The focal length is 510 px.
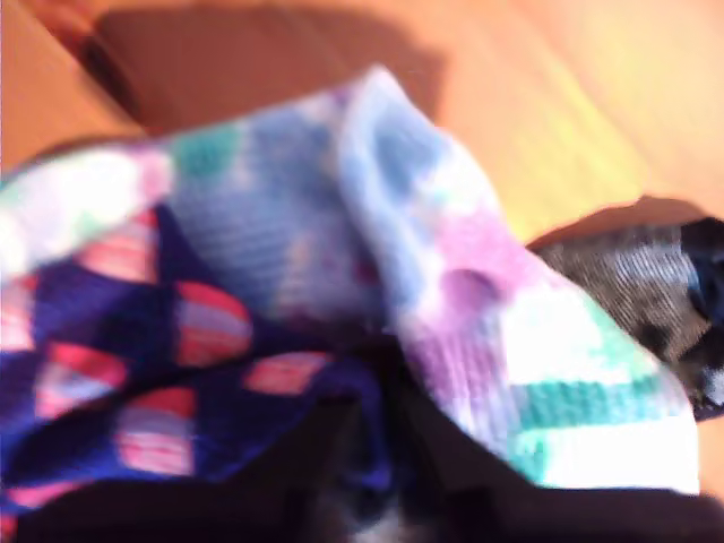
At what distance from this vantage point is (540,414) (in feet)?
0.384

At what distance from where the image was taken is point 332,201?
0.439 ft

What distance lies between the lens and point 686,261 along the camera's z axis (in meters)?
0.153

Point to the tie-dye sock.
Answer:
(453,284)

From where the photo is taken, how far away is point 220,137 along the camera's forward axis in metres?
0.139

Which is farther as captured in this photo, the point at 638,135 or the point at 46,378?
the point at 638,135

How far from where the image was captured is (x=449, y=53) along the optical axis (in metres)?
0.147

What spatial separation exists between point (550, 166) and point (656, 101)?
0.038m

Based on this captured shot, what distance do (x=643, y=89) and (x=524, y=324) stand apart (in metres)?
0.086

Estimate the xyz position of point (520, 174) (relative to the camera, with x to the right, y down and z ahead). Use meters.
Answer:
(0.044, -0.028, 0.150)

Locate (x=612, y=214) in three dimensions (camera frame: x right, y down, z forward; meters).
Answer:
(0.072, -0.017, 0.152)

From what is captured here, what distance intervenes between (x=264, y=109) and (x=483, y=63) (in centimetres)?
6.4

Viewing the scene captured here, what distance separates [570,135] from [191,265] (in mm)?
113

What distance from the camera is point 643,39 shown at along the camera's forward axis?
0.152 m

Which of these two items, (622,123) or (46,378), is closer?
(46,378)

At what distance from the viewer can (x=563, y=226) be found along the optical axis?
0.151 meters

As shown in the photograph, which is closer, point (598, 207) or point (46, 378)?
point (46, 378)

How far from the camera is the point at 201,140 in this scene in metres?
0.139
